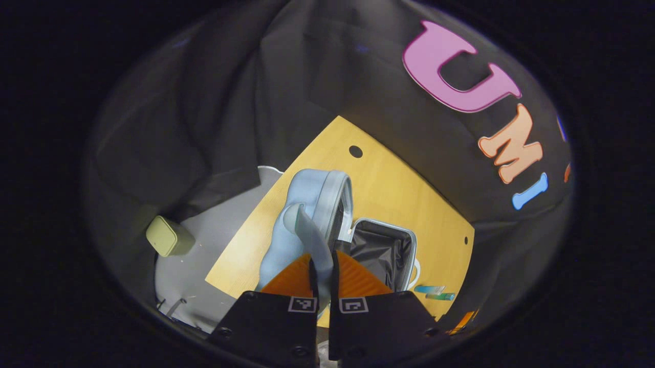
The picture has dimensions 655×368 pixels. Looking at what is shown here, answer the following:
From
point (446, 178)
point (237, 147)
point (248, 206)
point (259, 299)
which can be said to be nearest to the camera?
point (259, 299)

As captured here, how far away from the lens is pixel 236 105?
1.574 feet

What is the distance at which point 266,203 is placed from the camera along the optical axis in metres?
0.367

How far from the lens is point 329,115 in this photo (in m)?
0.609

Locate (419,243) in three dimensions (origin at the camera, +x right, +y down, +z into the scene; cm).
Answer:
(34.2, 23.3, 50.4)

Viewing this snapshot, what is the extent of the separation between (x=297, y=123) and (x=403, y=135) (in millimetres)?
464

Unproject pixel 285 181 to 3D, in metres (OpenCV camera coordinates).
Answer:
(-0.108, -0.017, 0.410)

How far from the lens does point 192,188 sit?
617 millimetres

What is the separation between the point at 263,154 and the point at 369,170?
0.740 m

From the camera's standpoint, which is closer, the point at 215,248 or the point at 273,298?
the point at 273,298

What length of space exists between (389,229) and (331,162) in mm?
279

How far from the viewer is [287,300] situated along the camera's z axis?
0.203 feet

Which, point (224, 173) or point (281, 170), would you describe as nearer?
point (224, 173)

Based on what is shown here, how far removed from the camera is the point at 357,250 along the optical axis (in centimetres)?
40.1

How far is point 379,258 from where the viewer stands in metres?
0.416

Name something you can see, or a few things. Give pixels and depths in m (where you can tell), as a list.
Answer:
- rounded olive-green box (164, 234)
- pale blue strap handle (312, 237)
- grey floor (204, 256): 0.714 m
- yellow wood-grain table (389, 189): 0.544 m
- small pale blue hard-shell suitcase (307, 214)

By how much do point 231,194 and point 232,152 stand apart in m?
0.370

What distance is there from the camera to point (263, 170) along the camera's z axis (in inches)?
43.78
